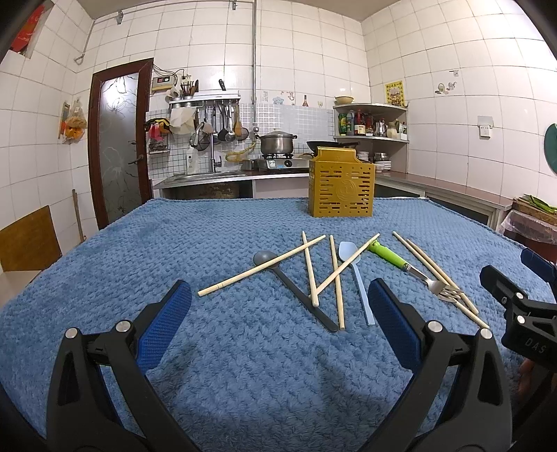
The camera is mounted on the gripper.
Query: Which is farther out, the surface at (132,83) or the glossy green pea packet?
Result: No glossy green pea packet in view, so I can't say.
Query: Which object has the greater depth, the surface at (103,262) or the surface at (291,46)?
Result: The surface at (291,46)
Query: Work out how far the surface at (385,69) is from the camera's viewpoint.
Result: 163.9 cm
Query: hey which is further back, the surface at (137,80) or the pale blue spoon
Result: The surface at (137,80)
